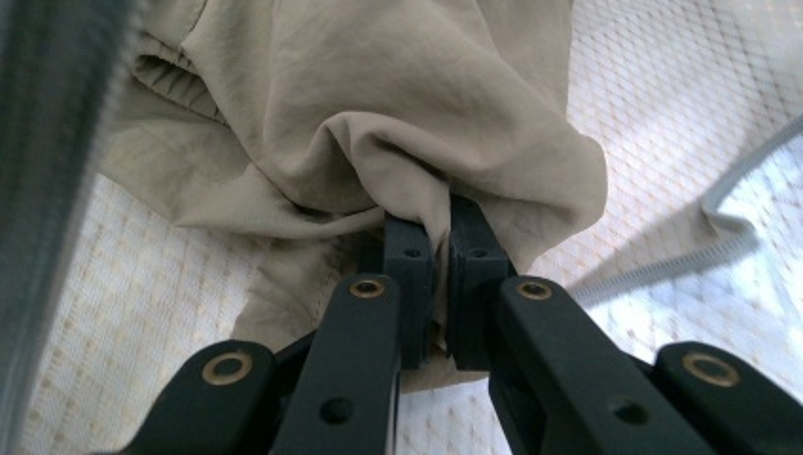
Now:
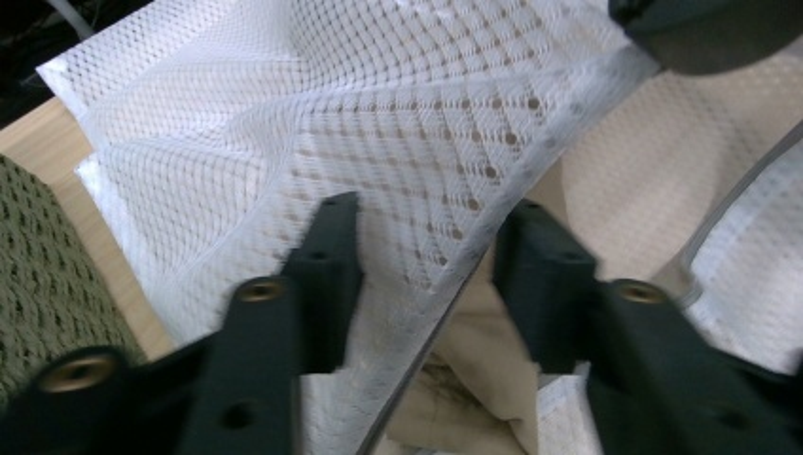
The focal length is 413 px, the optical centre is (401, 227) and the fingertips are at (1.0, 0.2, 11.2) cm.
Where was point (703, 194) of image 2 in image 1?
[732, 137]
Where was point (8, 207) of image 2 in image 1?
out of view
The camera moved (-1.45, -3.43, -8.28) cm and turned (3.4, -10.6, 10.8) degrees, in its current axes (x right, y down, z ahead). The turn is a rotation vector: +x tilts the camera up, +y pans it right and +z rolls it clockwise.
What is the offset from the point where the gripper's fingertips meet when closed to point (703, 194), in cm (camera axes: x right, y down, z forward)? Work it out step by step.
Same point in image 1: (732, 137)
Lens distortion: small
Corrected for the turn = (732, 137) rotated by (-3.4, 10.6, -10.8) degrees = (846, 70)
Shift in x = 846 − 703 = 143 px
Pixels from centre = 846 − 401 = 445 px
Depth = (focal length × move right − pixels from centre × move ahead) ÷ shift = (413 × (-1.45) − 445 × (-8.28)) ÷ 143 = (-598.85 − (-3684.6)) ÷ 143 = 3085.75 ÷ 143 = 21.6 cm
Right of the camera ≈ 16.0 cm
Down from the camera ≈ -1.8 cm
From the fingertips = (right, down, depth) − fingertips = (16.0, -1.8, 21.6) − (1.0, 0.2, 11.2) = (15.0, -2.0, 10.4) cm
Is that point where the fingertips would close? no
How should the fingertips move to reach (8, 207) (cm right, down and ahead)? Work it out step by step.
Same point in image 1: out of view, so can't triangulate
Depth by eye ≈ 21.3 cm
Right of the camera ≈ -20.5 cm
Down from the camera ≈ -1.1 cm
From the fingertips = (right, down, depth) − fingertips = (-20.5, -1.1, 21.3) − (1.0, 0.2, 11.2) = (-21.5, -1.3, 10.1) cm
Is that point where the fingertips would close? no
